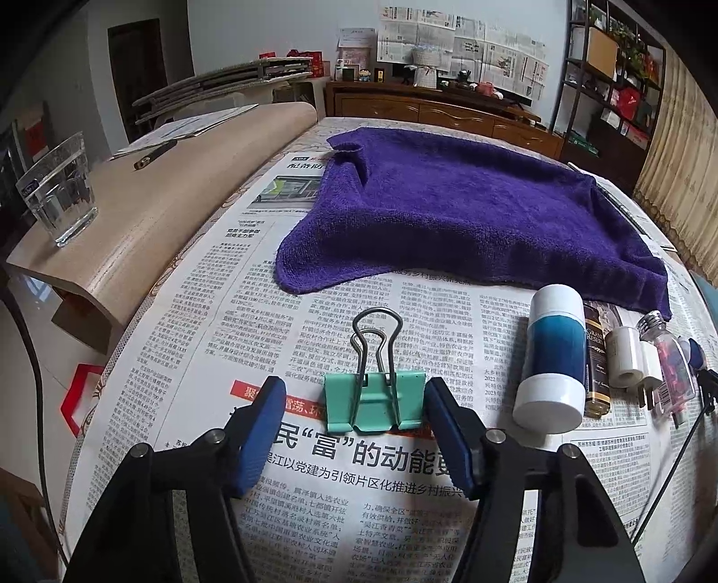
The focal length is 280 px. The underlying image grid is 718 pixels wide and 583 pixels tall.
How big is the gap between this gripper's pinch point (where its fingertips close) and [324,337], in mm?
28

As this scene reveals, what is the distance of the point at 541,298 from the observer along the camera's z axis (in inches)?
4.92

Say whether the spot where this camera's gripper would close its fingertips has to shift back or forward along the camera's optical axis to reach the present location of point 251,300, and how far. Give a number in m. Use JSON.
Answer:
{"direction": "forward", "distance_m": 0.025}

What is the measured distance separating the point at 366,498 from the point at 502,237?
154 millimetres

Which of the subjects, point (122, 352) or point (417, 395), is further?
point (122, 352)

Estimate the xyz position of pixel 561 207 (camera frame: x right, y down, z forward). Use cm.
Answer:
(24.3, -12.3, 24.0)

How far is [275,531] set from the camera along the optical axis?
83mm

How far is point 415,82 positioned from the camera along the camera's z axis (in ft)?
4.520

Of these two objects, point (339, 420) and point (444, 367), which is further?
point (444, 367)

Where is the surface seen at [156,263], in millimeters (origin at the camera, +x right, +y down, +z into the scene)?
(-150, -37, 167)

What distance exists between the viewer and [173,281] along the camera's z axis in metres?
0.166

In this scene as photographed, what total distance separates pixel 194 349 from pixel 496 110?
2.232 meters

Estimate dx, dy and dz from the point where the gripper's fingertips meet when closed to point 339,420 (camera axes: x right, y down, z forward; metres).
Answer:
(-0.006, 0.010, -0.023)

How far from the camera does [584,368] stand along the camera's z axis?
0.092 m

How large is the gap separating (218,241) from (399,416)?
0.182 meters

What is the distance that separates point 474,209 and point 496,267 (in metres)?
0.090

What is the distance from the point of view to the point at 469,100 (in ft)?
4.464

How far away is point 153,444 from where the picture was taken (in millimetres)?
100

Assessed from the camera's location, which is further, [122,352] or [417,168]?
[417,168]

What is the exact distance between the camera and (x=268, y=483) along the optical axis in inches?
3.76

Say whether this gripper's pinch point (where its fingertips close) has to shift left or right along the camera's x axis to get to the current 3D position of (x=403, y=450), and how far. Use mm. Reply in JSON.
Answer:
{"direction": "right", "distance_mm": 21}

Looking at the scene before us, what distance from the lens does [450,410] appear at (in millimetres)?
87

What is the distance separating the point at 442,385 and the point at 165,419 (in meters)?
0.133

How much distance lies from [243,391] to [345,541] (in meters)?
0.083

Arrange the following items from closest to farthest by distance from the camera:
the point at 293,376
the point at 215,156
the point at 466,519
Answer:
the point at 466,519, the point at 293,376, the point at 215,156

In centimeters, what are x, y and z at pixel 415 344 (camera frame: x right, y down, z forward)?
(3.1, 1.6, 13.7)

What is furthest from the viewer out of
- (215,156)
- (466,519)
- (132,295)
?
(215,156)
